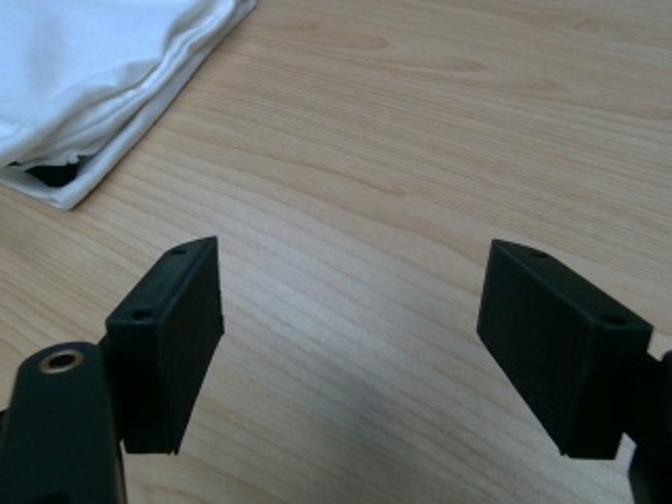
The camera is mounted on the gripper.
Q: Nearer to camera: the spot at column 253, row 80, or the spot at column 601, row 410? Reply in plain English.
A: Between the spot at column 601, row 410 and the spot at column 253, row 80, the nearer to the camera turns out to be the spot at column 601, row 410.
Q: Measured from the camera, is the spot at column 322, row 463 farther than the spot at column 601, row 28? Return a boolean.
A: false
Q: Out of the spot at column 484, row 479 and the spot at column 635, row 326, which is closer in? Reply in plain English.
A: From the camera's viewpoint, the closer of the spot at column 484, row 479 and the spot at column 635, row 326 is the spot at column 635, row 326.
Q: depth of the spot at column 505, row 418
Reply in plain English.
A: The distance between the lens and the spot at column 505, row 418 is 13.0 cm.
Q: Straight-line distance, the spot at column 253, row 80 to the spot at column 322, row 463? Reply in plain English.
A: The spot at column 253, row 80 and the spot at column 322, row 463 are 17.7 cm apart.
